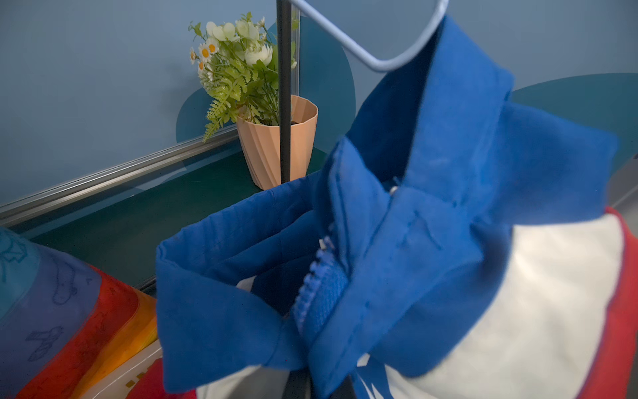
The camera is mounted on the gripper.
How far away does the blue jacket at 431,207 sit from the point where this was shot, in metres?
0.062
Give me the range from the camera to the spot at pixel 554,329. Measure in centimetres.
6.3
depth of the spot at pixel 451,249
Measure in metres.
0.061
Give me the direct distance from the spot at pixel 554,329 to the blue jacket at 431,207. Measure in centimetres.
4.8
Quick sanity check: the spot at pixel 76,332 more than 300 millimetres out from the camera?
nope
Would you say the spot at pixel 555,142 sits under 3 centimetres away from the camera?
nope
